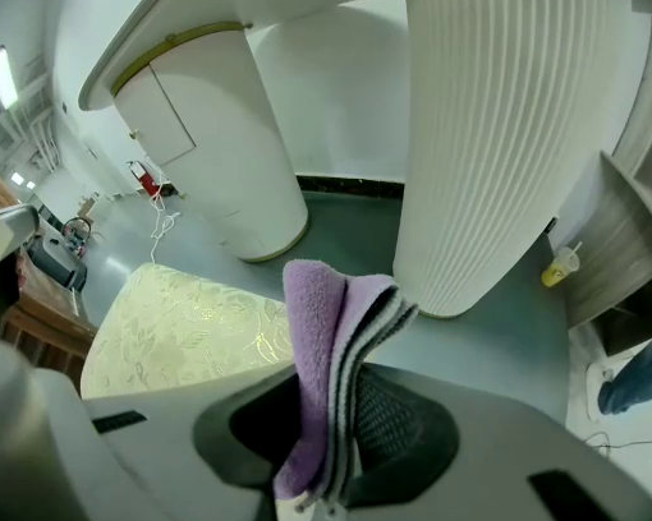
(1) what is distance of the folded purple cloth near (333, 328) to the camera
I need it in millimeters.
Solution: The folded purple cloth near (333, 328) sits about 89 millimeters away.
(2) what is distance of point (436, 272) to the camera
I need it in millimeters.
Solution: Point (436, 272) sits about 361 millimeters away.
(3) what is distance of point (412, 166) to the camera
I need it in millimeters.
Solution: Point (412, 166) sits about 297 millimeters away.
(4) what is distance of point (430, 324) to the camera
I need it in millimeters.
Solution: Point (430, 324) sits about 484 millimeters away.
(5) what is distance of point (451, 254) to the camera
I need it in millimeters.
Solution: Point (451, 254) sits about 302 millimeters away.
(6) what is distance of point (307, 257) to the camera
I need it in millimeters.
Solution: Point (307, 257) sits about 736 millimeters away.
